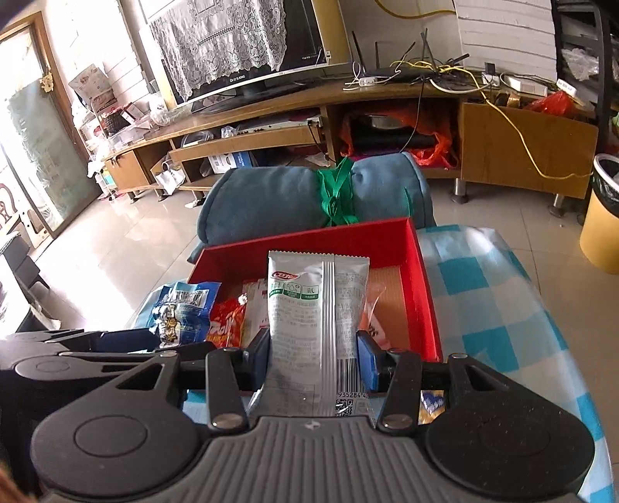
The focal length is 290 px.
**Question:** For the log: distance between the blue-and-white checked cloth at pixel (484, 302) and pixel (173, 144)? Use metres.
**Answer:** It's about 1.239 m.

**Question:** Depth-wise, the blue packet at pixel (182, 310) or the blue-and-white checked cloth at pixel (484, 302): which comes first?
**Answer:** the blue packet

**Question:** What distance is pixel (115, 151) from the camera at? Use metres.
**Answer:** Looks like 1.307 m.

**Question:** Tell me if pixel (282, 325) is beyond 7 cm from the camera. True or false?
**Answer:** True

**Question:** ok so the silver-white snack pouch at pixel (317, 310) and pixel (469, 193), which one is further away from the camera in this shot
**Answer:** Pixel (469, 193) is farther.

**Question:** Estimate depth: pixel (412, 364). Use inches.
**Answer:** Looks like 3.3 in.

